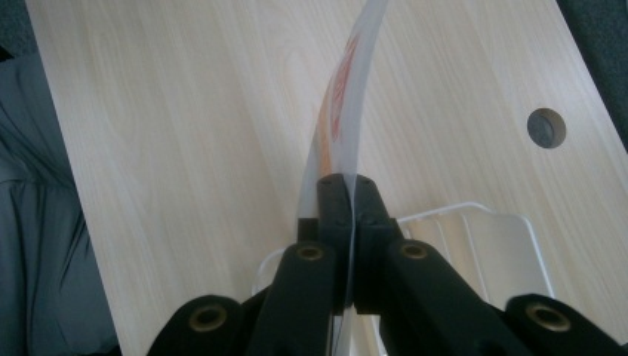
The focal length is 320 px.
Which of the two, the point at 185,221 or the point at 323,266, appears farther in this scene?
the point at 185,221

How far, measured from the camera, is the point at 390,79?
0.37m

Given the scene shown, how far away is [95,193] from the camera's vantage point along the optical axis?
1.071 ft

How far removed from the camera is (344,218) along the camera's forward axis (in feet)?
0.28

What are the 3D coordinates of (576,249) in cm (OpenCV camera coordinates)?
(30.0, 8.2, 36.4)

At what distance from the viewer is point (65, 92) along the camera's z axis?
1.110 feet

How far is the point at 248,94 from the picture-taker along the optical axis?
355mm

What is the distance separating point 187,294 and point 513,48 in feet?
1.54

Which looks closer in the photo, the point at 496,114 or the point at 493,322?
the point at 493,322

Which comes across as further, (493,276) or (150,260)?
(150,260)

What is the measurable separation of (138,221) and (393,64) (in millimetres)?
328

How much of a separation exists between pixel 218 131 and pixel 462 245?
0.909 ft

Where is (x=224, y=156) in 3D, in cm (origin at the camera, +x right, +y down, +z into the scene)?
(-9.5, -2.3, 34.3)

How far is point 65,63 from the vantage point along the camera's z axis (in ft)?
1.12

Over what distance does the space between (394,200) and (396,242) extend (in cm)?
28.4

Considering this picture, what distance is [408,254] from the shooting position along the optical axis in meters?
0.07

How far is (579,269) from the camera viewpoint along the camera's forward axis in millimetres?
360

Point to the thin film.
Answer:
[341,126]
